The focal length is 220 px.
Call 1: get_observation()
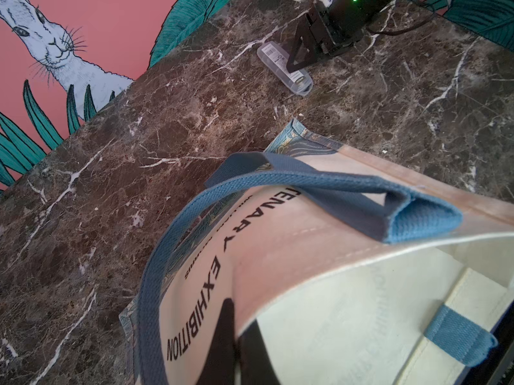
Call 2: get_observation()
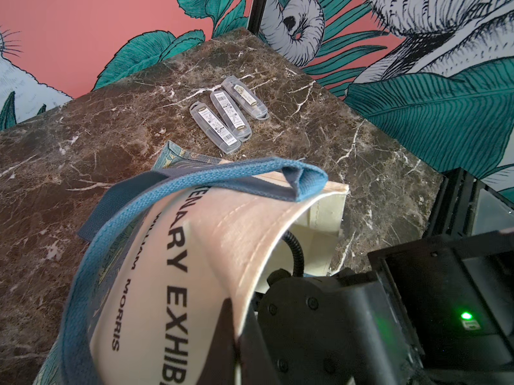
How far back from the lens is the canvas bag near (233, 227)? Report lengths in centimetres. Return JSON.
{"estimate_cm": 10.2}

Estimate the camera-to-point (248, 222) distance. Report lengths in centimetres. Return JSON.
{"estimate_cm": 10.3}

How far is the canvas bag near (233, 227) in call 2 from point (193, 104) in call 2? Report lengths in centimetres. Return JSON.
{"estimate_cm": 45.8}

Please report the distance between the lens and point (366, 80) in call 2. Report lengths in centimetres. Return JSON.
{"estimate_cm": 65.5}

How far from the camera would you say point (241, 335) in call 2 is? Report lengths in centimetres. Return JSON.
{"estimate_cm": 7.4}

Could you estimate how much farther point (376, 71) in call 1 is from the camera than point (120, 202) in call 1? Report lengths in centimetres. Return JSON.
{"estimate_cm": 6.5}

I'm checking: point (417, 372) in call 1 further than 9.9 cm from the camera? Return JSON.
{"estimate": true}

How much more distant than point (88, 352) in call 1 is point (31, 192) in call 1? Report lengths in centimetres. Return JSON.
{"estimate_cm": 7.1}

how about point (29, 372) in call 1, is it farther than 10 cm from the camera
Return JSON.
{"estimate": true}

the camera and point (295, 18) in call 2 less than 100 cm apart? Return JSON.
{"estimate": true}

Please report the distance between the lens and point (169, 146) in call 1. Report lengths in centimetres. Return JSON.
{"estimate_cm": 40.9}

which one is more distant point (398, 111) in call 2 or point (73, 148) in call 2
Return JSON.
{"estimate": "point (398, 111) in call 2"}

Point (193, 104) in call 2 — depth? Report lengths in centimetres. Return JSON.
{"estimate_cm": 48.7}

